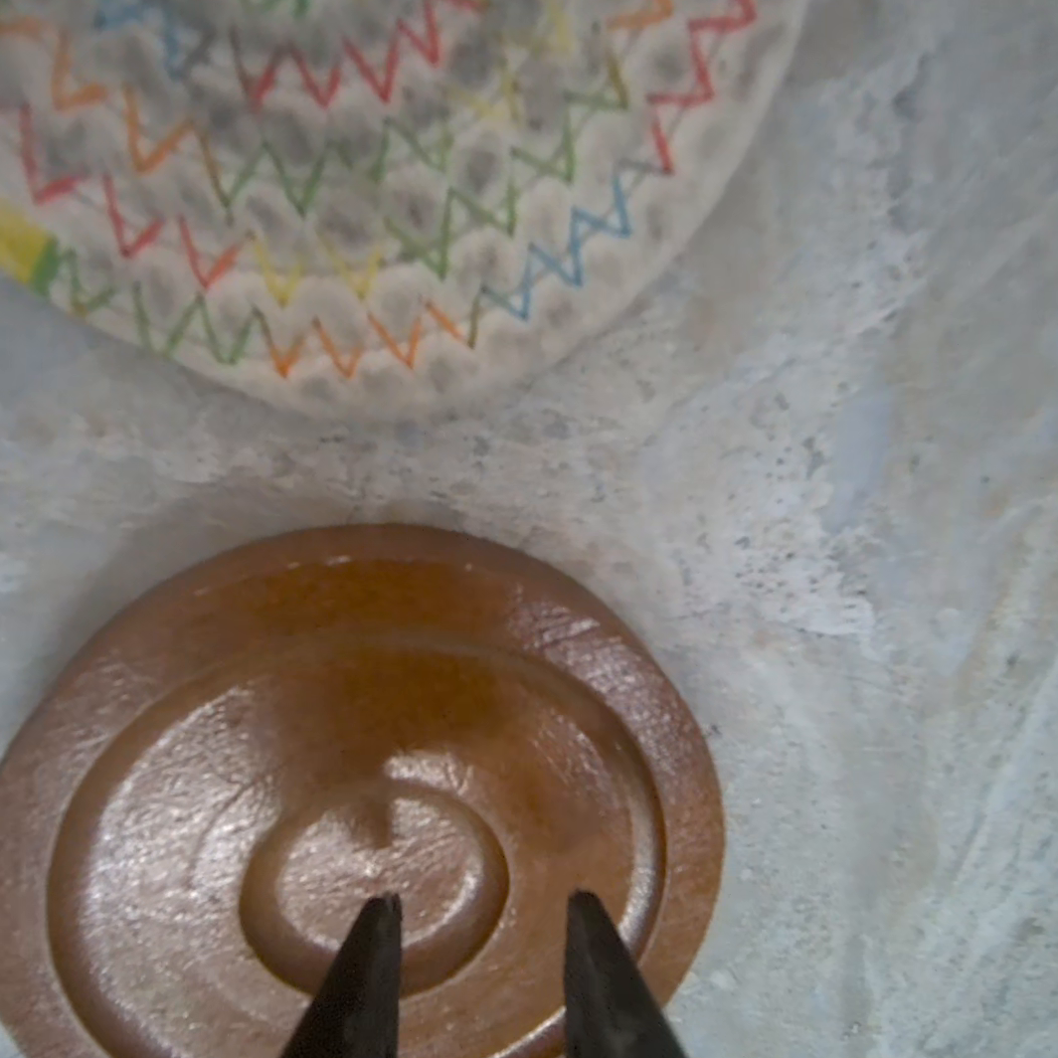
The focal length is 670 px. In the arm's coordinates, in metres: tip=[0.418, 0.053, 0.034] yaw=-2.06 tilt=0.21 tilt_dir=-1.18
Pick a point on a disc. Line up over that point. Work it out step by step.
Disc: pixel (346, 740)
Where the gripper would land: (470, 869)
Gap right in the picture ≈ -0.018 m
Gap up in the picture ≈ 0.023 m
Picture right, in the arm's axes = (cos(yaw), sin(yaw)) = (cos(-2.06), sin(-2.06)) = (-0.470, -0.883)
Picture up, in the arm's axes = (-sin(yaw), cos(yaw)) = (0.883, -0.470)
Move = gap right × picture right + gap up × picture up = -0.018 × (-0.470, -0.883) + 0.023 × (0.883, -0.470) = (0.029, 0.005) m
New position = tip + move = (0.418, 0.053) + (0.029, 0.005) = (0.447, 0.058) m
Distance to move = √(0.029² + 0.005²) = 0.029 m
Lined up to begin with (within 0.02 m)? 0.029 ≥ 0.02, so no
